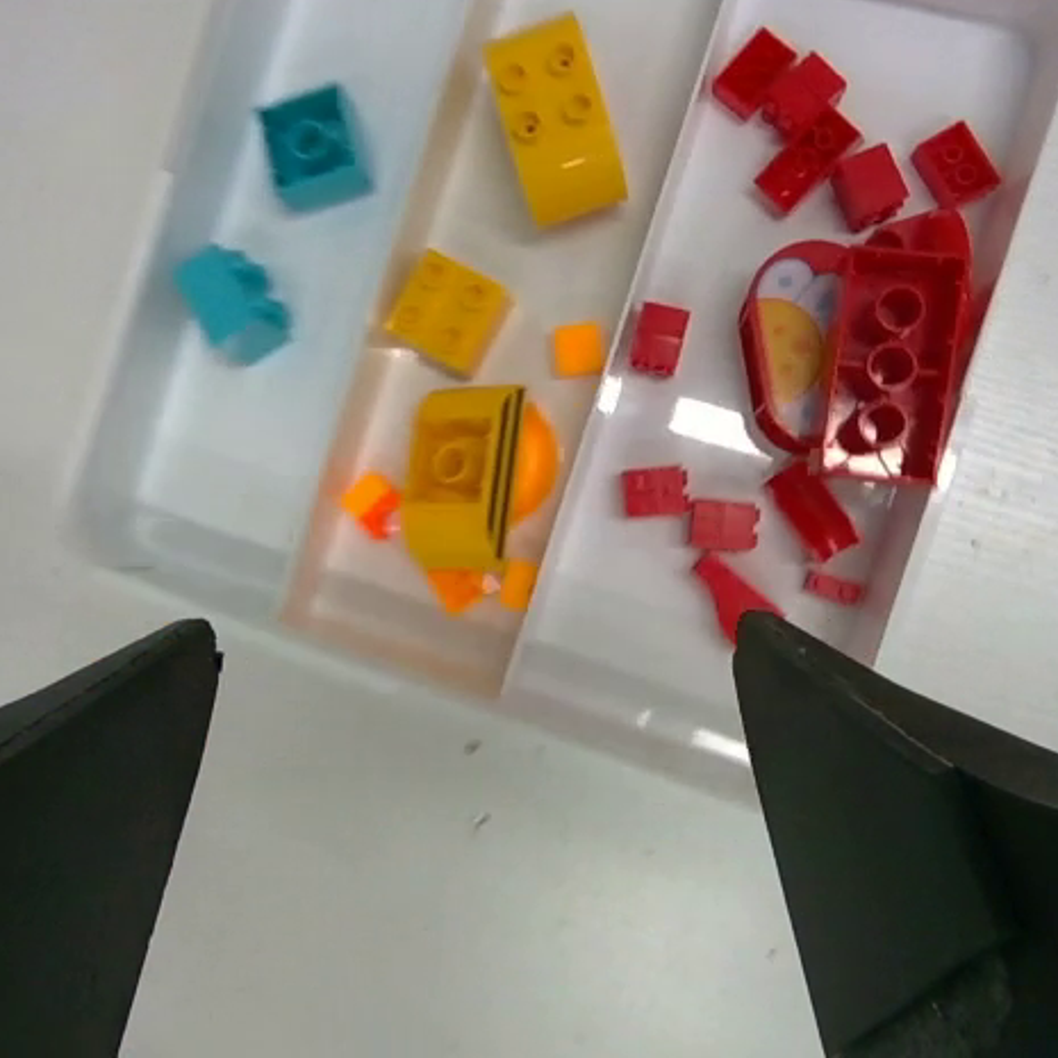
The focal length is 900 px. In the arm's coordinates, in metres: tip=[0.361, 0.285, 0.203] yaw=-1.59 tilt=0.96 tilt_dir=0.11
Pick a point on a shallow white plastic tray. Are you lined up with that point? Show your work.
Shallow white plastic tray: pixel (219, 467)
Where the gripper would land if lowered vertically: (581, 608)
Gap right in the picture ~ -0.133 m
Gap up in the picture ~ 0.052 m
Picture right, in the arm's axes = (cos(yaw), sin(yaw)) = (cos(-1.59), sin(-1.59)) = (-0.019, -1.000)
Picture up, in the arm's axes = (-sin(yaw), cos(yaw)) = (1.000, -0.019)
Move = gap right * picture right + gap up * picture up = -0.133 * (-0.019, -1.000) + 0.052 * (1.000, -0.019) = (0.055, 0.132) m
New position = tip + move = (0.361, 0.285) + (0.055, 0.132) = (0.416, 0.417) m
Length of the move = sqrt(0.055**2 + 0.132**2) = 0.143 m
Lined up (within 0.02 m)? 0.143 >= 0.02, so no
